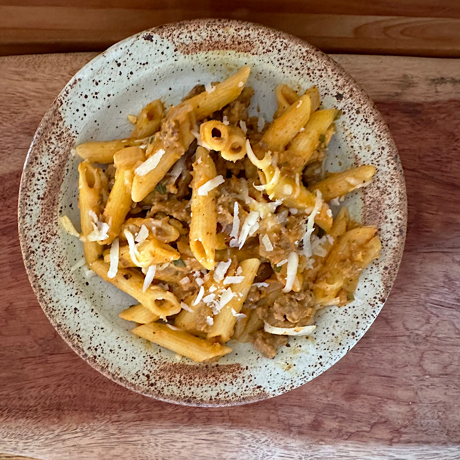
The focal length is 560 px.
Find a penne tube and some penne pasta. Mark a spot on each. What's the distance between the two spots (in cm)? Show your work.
Penne tube: pixel (203, 211), depth ~ 29.4 cm
Penne pasta: pixel (224, 220), depth ~ 30.2 cm
Offset in the image plane ~ 1.2 cm
Depth offset = 30.2 - 29.4 = 0.8 cm
Total distance = sqrt(offset in the image plane**2 + depth offset**2) = sqrt(1.2**2 + 0.8**2) = 1.4 cm
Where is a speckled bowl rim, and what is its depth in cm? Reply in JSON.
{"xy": [205, 23], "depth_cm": 30.0}
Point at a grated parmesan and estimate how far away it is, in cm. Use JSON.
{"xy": [311, 225], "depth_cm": 30.9}
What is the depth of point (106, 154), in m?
0.309
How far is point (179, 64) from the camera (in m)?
0.311
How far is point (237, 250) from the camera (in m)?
0.317
